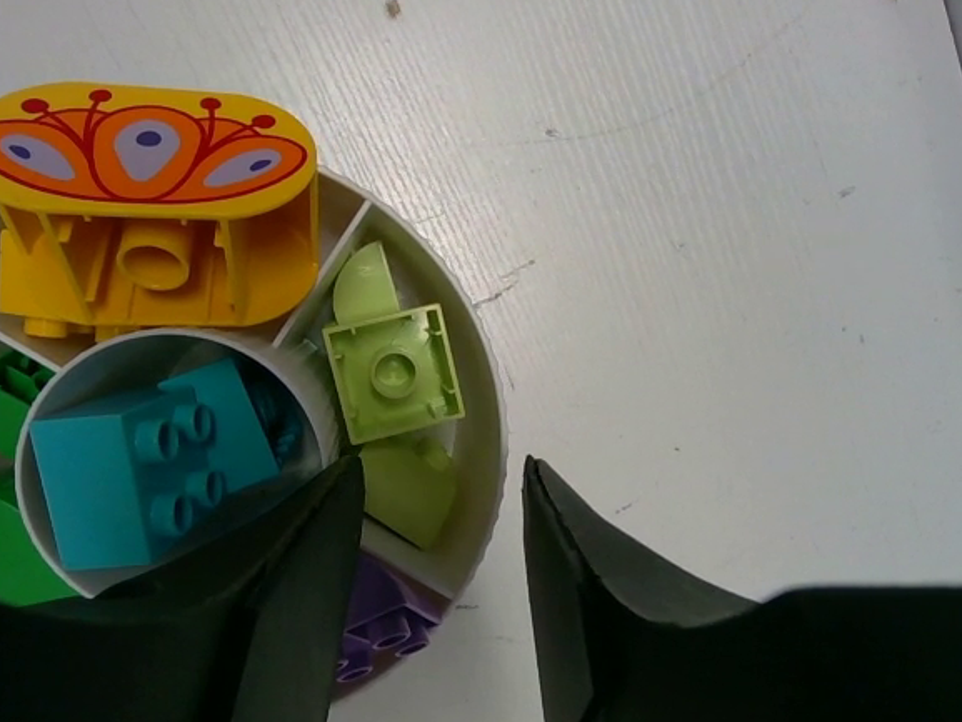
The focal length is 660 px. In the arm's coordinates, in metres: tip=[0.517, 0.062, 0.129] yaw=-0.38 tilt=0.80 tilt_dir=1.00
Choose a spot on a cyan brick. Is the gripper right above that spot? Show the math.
Cyan brick: at (135, 457)
Spot straight below the gripper: (400, 415)
Offset right in the picture ≈ -0.062 m
Offset up in the picture ≈ 0.007 m (measured parallel to the ground, though from here the point appears below the landing spot)
Picture right, in the arm's axes = (cos(yaw), sin(yaw)) = (cos(-0.38), sin(-0.38)) = (0.929, -0.371)
Picture up, in the arm's axes = (-sin(yaw), cos(yaw)) = (0.371, 0.929)
Move = offset right · picture right + offset up · picture up = -0.062 · (0.929, -0.371) + 0.007 · (0.371, 0.929) = (-0.055, 0.030) m
Goal = tip + move = (0.517, 0.062) + (-0.055, 0.030) = (0.462, 0.092) m
Distance to move = √((-0.055)² + 0.030²) = 0.063 m
Lined up (within 0.02 m)? 0.063 ≥ 0.02, so no
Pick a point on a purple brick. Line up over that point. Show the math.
Purple brick: at (379, 619)
Spot straight below the gripper: (400, 415)
Offset right in the picture ≈ -0.015 m
Offset up in the picture ≈ -0.034 m
Picture right, in the arm's axes = (cos(yaw), sin(yaw)) = (cos(-0.38), sin(-0.38)) = (0.929, -0.371)
Picture up, in the arm's axes = (-sin(yaw), cos(yaw)) = (0.371, 0.929)
Move = offset right · picture right + offset up · picture up = -0.015 · (0.929, -0.371) + (-0.034) · (0.371, 0.929) = (-0.027, -0.026) m
Goal = tip + move = (0.517, 0.062) + (-0.027, -0.026) = (0.490, 0.036) m
Distance to move = √((-0.027)² + (-0.026)²) = 0.037 m
Lined up already (within 0.02 m)? 0.037 ≥ 0.02, so no
